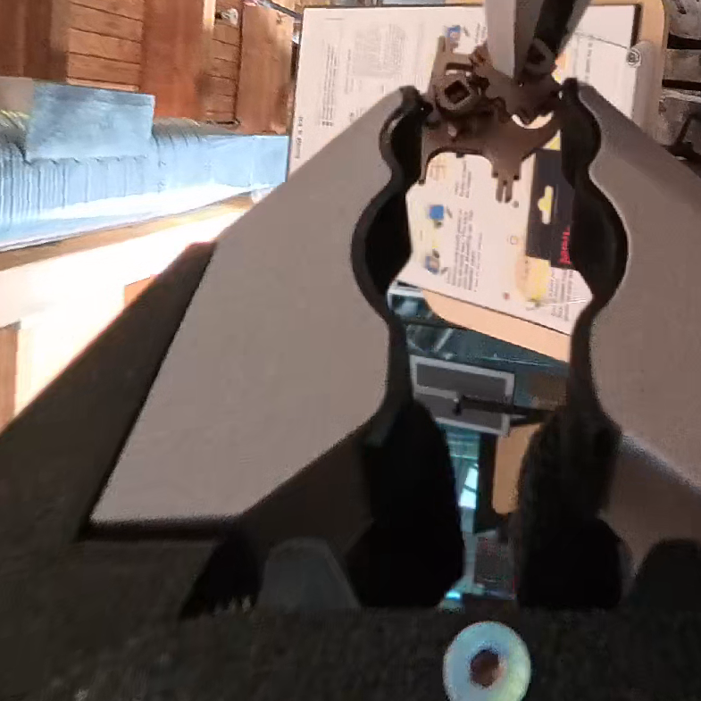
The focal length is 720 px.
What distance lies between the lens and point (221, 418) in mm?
80

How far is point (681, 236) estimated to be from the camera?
0.088 m

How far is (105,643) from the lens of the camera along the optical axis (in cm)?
6.7

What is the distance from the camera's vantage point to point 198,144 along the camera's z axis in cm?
357.2

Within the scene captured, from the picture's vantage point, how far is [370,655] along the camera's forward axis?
0.190ft

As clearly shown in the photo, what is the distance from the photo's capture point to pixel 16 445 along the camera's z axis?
81 mm

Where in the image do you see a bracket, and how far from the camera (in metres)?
(478, 121), 0.136 metres

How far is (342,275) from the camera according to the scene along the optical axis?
0.091m

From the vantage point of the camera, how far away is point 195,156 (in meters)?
3.572
